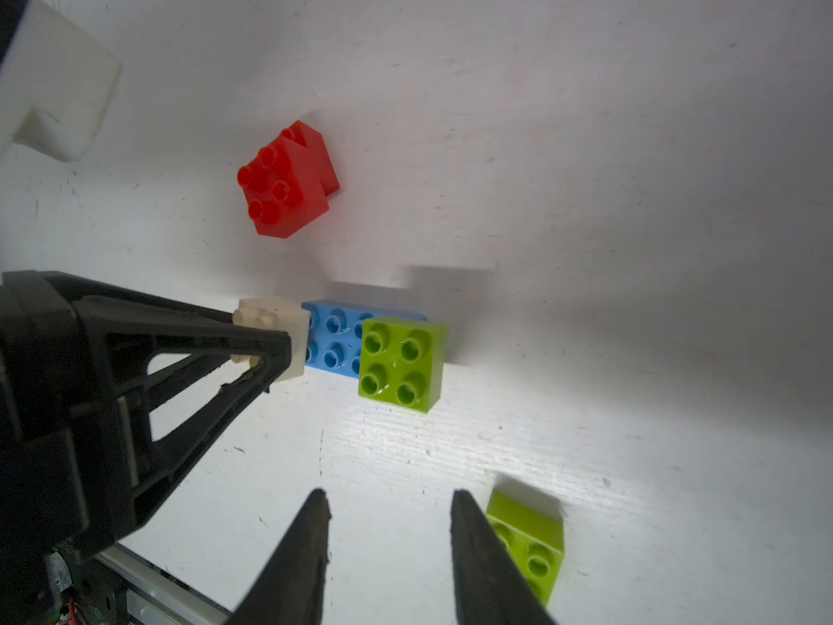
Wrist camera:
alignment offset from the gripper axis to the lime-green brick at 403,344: 0.3 inches right; 0.6 inches up
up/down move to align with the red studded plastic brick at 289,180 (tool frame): 2.6 inches up
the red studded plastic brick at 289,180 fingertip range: 5.0 inches
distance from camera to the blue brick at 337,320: 6.7 inches
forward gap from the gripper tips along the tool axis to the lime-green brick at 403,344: 2.2 inches
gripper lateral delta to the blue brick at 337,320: 0.9 inches left
